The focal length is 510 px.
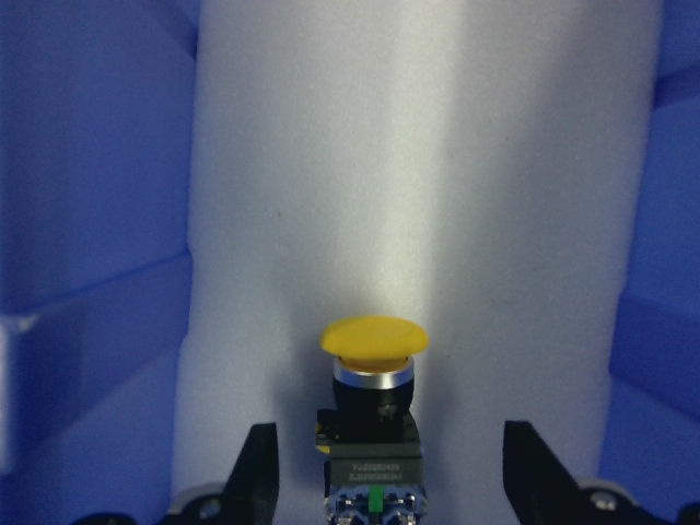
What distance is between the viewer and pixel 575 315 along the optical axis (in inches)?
8.07

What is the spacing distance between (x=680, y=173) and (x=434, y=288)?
0.096 meters

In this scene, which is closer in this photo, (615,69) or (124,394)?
(124,394)

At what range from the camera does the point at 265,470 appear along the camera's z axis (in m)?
0.131

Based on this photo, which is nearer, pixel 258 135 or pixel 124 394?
pixel 124 394

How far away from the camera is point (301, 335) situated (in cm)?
20.2

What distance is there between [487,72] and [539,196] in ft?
0.170

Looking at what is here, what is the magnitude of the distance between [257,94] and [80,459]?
0.440 ft

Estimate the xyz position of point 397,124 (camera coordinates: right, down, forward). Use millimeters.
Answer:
(17, -53, 195)

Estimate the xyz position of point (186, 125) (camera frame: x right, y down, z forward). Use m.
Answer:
(-0.060, -0.050, 0.184)

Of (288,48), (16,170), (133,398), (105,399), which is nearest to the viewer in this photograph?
(16,170)

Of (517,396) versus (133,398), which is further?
(517,396)

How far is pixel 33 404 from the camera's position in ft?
0.328

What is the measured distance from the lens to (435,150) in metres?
0.197

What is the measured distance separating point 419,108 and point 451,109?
0.040 ft

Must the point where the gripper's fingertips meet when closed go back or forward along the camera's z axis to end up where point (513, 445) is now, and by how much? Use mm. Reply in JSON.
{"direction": "back", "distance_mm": 19}

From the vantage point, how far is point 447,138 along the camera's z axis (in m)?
0.196

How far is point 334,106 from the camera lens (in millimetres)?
193

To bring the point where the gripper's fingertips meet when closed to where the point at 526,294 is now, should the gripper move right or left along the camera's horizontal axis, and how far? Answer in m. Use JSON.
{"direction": "right", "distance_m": 0.058}

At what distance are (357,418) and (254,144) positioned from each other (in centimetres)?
10.8

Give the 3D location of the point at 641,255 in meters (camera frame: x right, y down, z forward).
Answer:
(0.112, -0.003, 0.196)

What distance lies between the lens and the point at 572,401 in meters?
0.209

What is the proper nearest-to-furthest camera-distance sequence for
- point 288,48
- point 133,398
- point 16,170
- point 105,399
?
point 16,170
point 105,399
point 133,398
point 288,48

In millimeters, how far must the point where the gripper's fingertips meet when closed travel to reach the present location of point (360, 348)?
34

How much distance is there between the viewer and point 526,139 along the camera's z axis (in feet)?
0.647

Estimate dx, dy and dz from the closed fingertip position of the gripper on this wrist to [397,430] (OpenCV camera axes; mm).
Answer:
(4, 2, 20)
